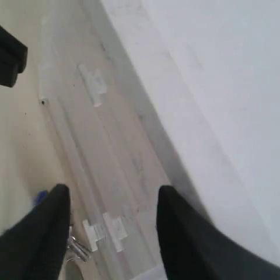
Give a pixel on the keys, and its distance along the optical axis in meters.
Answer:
(75, 247), 0.291 meters

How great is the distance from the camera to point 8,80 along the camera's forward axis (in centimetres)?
16.0

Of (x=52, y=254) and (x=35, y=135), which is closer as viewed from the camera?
(x=52, y=254)

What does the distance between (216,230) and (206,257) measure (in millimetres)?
17

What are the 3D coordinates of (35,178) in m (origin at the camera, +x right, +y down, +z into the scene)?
(-0.112, 0.041, 0.303)

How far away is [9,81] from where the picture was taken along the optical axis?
6.31 inches

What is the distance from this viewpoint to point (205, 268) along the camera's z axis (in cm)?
6.8

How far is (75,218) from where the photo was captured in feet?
1.001

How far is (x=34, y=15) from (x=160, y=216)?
0.366 metres

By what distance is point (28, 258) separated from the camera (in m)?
0.066

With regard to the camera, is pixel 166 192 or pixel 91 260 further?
pixel 91 260

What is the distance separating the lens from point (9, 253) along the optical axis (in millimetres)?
68

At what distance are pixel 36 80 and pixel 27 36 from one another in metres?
0.069

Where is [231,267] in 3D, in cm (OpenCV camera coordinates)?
(2.0, 2.8, 6.8)

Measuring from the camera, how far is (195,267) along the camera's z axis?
0.249 feet

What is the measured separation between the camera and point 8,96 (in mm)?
328

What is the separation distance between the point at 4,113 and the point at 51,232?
10.82 inches

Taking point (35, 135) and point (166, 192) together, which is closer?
point (166, 192)
